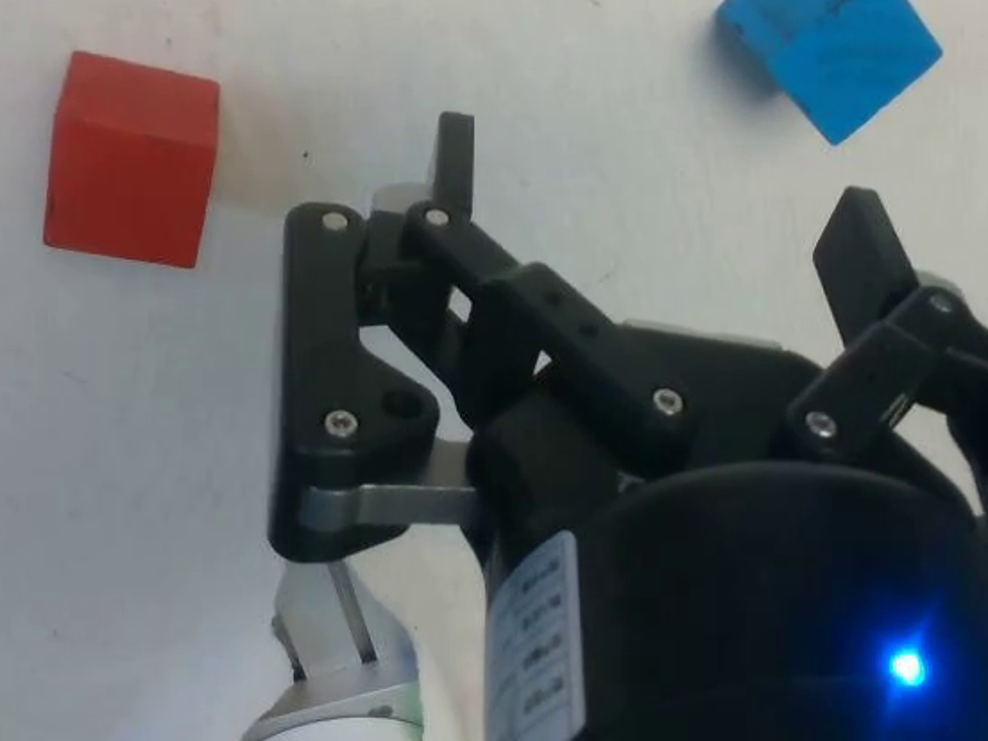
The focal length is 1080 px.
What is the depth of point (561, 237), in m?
0.461
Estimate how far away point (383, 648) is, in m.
0.601
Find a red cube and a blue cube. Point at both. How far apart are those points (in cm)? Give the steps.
Red cube: pixel (131, 158), depth: about 35.0 cm
Blue cube: pixel (827, 29), depth: about 37.1 cm
Offset in the image plane: about 23.3 cm
Depth offset = 37.1 - 35.0 = 2.1 cm
Distance = sqrt(offset in the image plane^2 + depth offset^2) = sqrt(23.3^2 + 2.1^2) = 23.4 cm
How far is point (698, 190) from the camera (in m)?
0.462
